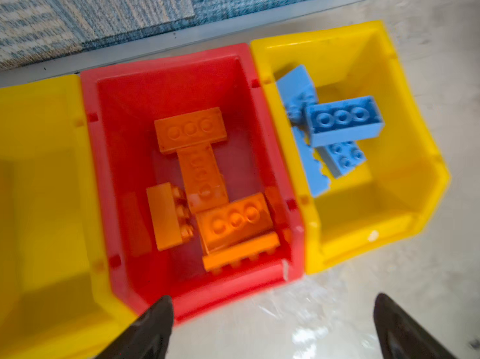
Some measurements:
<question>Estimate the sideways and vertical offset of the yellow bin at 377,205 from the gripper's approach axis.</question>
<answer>4.5 inches right / 1.7 inches down</answer>
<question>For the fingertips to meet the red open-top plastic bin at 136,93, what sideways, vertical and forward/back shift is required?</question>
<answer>4.1 inches left / 2.6 inches up / 4.8 inches forward</answer>
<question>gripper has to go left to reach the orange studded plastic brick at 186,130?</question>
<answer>yes</answer>
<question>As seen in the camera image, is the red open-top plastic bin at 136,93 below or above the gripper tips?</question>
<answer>above</answer>
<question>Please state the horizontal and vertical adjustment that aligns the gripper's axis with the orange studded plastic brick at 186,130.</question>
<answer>3.2 inches left / 1.2 inches up</answer>
